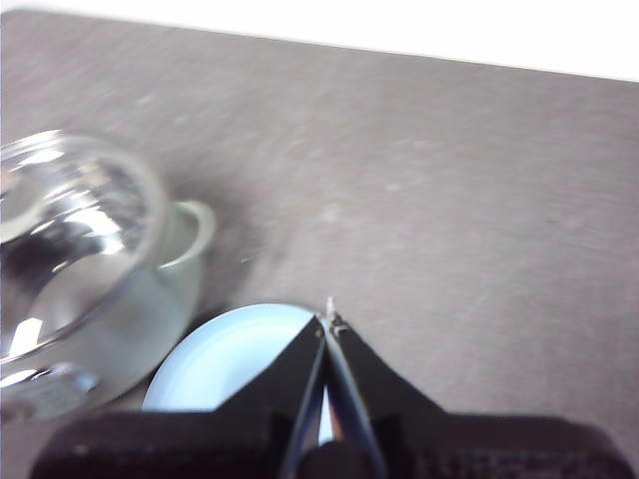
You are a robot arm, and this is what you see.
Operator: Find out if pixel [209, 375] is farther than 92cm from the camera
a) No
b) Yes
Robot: a
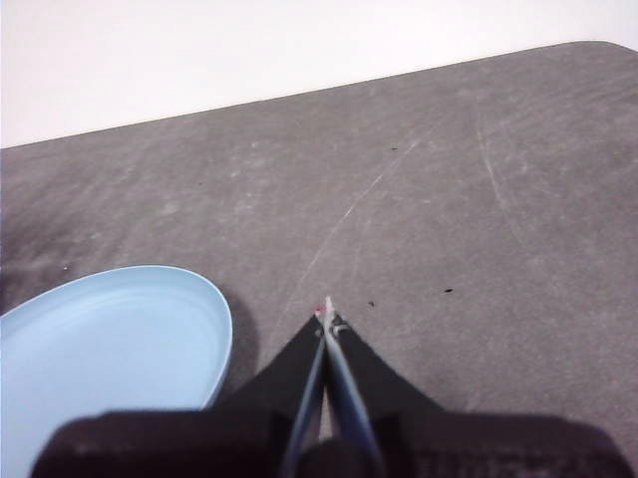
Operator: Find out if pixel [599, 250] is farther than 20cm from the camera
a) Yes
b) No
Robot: a
